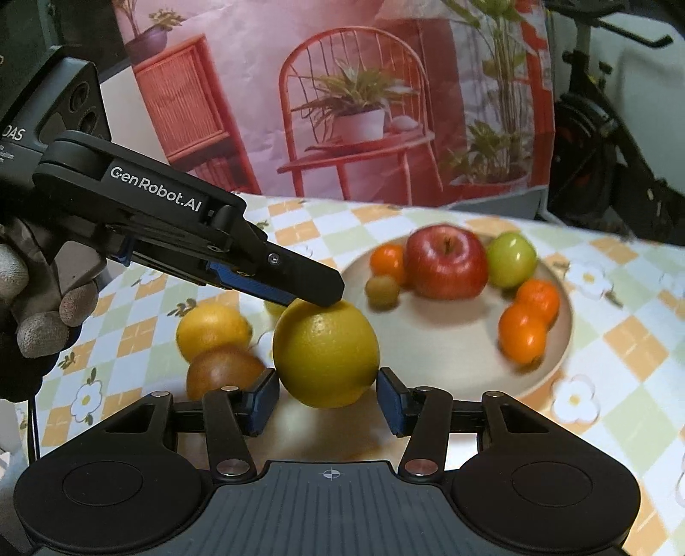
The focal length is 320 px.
required jaw opening for the small brown fruit seen at x=382, y=291:
29 millimetres
the yellow-orange fruit seen at x=213, y=332 range from camera:
235 millimetres
nearer of the red apple seen at x=448, y=263 and the small brown fruit seen at x=382, y=291:
the red apple
the plate seen at x=428, y=342 camera distance:
232 millimetres
